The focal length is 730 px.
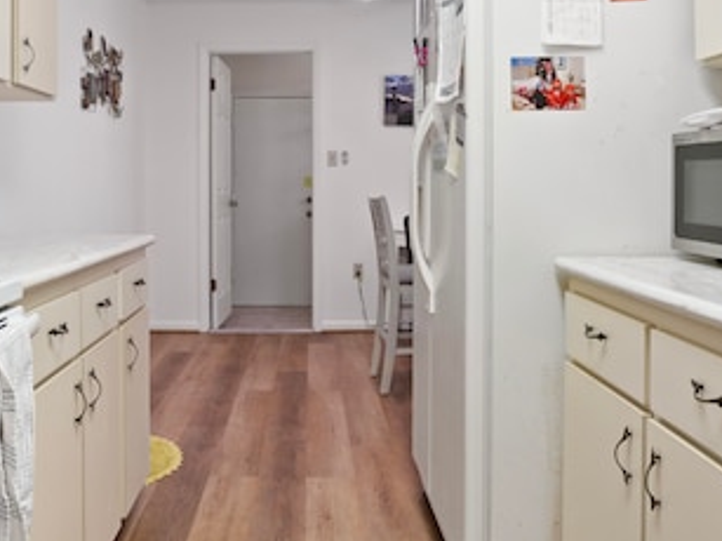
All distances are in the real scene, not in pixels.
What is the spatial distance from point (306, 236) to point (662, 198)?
476 centimetres

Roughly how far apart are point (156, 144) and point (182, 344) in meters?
1.43

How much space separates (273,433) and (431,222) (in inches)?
56.0

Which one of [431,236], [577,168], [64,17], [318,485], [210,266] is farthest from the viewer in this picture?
[210,266]

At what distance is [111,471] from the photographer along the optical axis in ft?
6.58

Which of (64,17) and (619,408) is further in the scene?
(64,17)

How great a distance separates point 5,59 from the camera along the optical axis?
6.06ft

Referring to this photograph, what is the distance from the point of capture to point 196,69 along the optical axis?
16.4 ft

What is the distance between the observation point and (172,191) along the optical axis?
5.11m

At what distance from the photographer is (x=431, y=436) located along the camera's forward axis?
234cm

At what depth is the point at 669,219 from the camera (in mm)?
1856

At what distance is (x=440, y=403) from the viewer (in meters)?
2.19

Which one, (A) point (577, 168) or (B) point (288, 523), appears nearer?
(A) point (577, 168)

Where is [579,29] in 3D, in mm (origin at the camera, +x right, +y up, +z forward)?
(521, 583, 1754)

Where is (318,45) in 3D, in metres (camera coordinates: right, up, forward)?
(-0.31, 1.60, 5.03)

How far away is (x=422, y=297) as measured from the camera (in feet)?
8.17

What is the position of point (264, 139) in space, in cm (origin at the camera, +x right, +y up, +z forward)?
(-87, 117, 633)

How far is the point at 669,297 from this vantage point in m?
1.25

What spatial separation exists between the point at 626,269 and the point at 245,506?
152cm

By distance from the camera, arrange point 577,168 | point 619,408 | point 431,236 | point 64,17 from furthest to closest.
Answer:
point 64,17, point 431,236, point 577,168, point 619,408

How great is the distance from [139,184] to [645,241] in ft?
12.4

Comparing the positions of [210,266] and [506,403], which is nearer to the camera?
[506,403]

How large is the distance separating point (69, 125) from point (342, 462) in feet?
6.58
